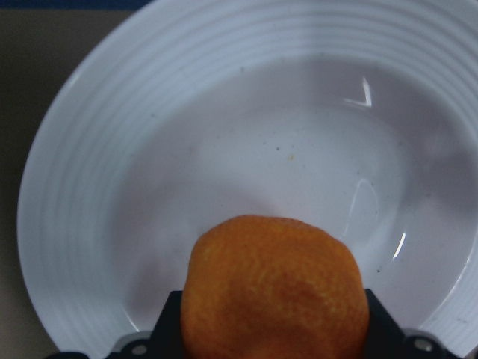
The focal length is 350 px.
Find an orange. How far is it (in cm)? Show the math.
Position in the image: (274, 288)
Endpoints: (184, 287), (362, 287)
Span in the image = 362 - 184 = 178 px
Actual span: about 6.9 cm
Distance = focal length * actual span / span in the image = 350 * 6.9 / 178 = 13.6 cm
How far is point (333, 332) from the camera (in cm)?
11.7
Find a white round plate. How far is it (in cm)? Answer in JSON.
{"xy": [326, 114], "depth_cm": 14.8}
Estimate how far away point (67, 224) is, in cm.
13.3
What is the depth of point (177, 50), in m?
0.112
